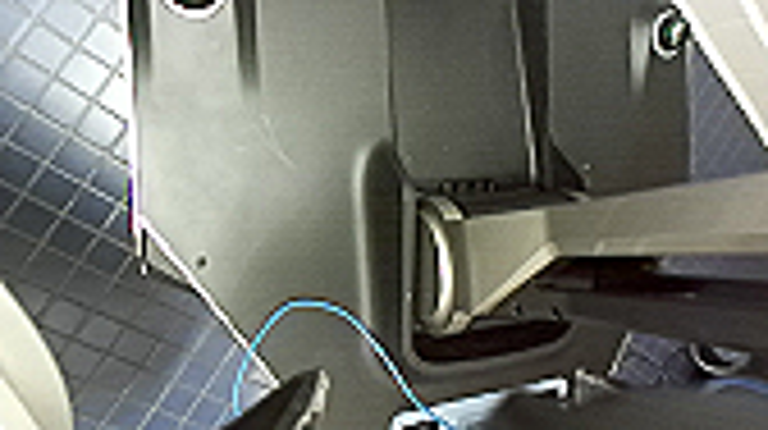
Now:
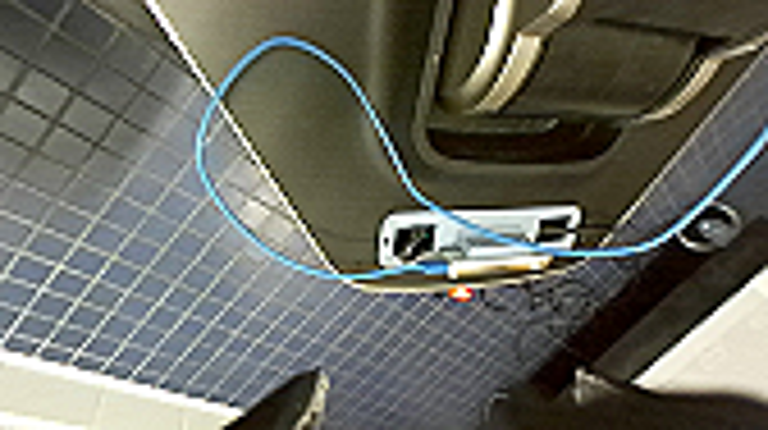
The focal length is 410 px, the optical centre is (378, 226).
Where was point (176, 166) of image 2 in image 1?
[207, 373]
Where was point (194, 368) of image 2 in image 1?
out of view
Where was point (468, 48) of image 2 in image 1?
[431, 289]
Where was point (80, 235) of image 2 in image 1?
out of view
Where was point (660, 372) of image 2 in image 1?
out of view
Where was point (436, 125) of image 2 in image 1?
[423, 329]
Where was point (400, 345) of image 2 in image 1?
out of view
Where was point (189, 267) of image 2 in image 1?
out of view
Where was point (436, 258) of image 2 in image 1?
out of view
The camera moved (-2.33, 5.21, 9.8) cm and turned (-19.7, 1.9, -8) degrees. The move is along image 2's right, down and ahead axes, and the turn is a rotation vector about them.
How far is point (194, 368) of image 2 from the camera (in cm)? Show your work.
In image 1: out of view, so can't triangulate
Estimated depth ≈ 77.7 cm
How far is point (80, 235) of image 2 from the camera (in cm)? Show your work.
In image 1: out of view, so can't triangulate
Estimated depth ≈ 60.0 cm
